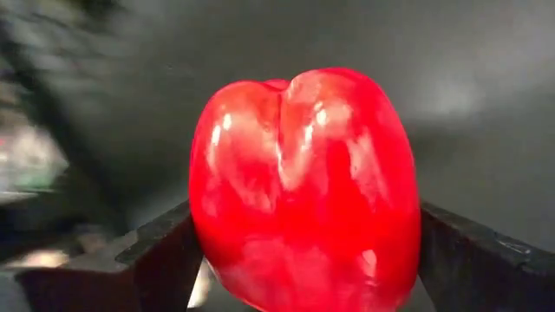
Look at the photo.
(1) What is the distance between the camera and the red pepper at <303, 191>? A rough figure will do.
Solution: Close to 7 centimetres.
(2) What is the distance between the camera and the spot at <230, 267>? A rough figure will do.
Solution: Close to 8 centimetres.
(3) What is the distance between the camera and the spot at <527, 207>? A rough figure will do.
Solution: Close to 17 centimetres.
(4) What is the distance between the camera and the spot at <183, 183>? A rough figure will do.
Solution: Close to 24 centimetres.
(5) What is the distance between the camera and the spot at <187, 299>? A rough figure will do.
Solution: Close to 9 centimetres.
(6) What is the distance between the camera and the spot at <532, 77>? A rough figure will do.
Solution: Close to 16 centimetres.
